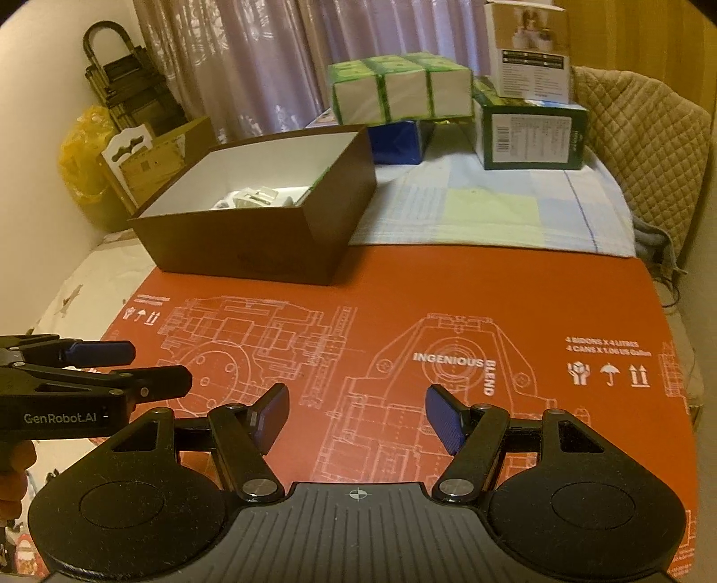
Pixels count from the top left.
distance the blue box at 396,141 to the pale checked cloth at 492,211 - 23.5 cm
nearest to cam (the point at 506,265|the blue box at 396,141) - the point at 506,265
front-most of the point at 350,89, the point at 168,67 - the point at 350,89
